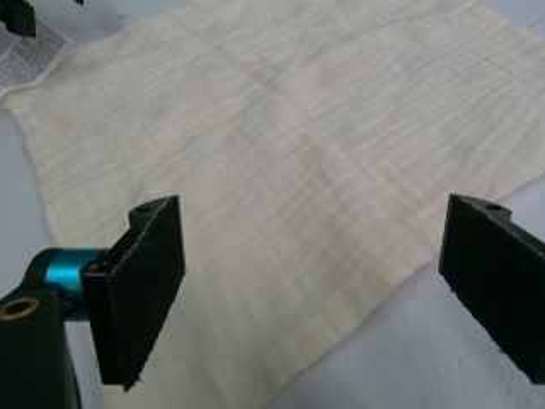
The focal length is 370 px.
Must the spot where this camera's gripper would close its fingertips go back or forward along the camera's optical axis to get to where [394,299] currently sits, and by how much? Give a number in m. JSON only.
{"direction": "forward", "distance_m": 0.025}

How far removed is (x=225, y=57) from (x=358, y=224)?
16.2cm

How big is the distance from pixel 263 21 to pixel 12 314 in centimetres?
27.2

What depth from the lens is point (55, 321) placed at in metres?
0.058

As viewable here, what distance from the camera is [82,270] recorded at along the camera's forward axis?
0.225 feet

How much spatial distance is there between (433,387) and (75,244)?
15.9 centimetres

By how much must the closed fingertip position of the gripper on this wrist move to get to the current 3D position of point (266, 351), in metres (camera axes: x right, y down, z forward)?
(-0.011, 0.046, 0.019)

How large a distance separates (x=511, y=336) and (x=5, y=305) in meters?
0.096

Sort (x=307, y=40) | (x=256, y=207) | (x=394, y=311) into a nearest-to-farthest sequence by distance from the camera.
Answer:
(x=394, y=311), (x=256, y=207), (x=307, y=40)

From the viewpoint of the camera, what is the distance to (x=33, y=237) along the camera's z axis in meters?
0.179

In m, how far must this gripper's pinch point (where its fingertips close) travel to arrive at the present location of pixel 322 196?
0.061

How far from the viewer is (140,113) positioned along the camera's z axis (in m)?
0.229

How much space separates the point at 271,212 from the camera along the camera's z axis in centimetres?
16.9

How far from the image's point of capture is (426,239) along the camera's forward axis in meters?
0.151

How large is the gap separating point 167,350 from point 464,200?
112mm

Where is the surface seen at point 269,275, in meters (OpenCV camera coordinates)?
(-0.001, 0.029, 0.150)

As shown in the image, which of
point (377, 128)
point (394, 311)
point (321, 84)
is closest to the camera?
point (394, 311)

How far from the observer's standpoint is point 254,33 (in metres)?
0.272

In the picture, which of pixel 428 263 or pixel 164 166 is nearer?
pixel 428 263

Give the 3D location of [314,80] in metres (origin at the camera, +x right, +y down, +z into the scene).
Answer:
(0.026, -0.075, 0.226)

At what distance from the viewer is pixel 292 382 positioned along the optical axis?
124 millimetres

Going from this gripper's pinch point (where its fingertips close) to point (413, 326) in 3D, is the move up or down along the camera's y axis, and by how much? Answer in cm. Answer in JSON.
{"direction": "down", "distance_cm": 3.7}

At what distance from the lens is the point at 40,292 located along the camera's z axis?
0.215 feet

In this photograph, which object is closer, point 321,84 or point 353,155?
point 353,155

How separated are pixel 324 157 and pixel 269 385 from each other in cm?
10.8

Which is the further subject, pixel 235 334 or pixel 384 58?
pixel 384 58

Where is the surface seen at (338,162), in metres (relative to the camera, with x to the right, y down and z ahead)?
(0.032, -0.021, 0.182)
